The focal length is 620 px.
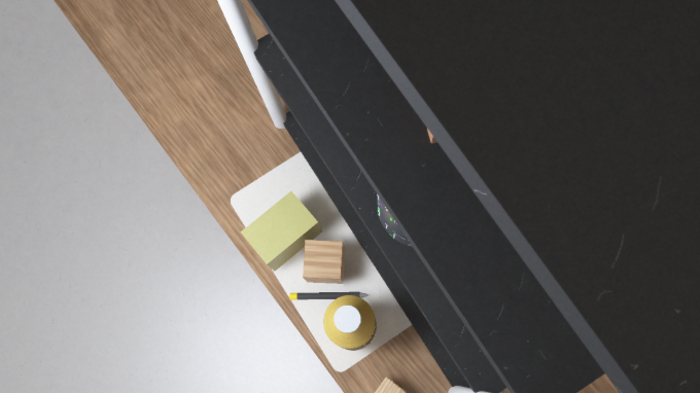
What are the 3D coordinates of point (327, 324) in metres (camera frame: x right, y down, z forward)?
(-0.026, 0.151, 0.728)

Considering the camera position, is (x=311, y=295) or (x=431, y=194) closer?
(x=431, y=194)

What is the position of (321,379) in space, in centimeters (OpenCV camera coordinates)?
(-6.4, 41.2, 139.8)

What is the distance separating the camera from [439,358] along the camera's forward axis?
79.2 cm

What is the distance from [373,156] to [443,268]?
0.295 feet

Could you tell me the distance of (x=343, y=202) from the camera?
0.854 meters

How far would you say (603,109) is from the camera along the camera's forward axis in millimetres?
209

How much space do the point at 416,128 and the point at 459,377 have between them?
456 mm

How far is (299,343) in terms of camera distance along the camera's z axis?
142.2cm

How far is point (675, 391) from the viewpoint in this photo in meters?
0.184

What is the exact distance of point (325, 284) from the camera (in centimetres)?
84.2

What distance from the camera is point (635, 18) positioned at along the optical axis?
0.217 metres

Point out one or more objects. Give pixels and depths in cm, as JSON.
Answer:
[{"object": "bottle", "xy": [350, 322], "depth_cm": 69.5}, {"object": "pen", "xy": [324, 295], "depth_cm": 82.8}, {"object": "cube", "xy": [323, 261], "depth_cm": 80.0}]

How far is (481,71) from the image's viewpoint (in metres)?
0.215

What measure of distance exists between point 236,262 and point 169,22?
673 millimetres

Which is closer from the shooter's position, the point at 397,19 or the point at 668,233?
the point at 668,233

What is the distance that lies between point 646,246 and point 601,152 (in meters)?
0.033
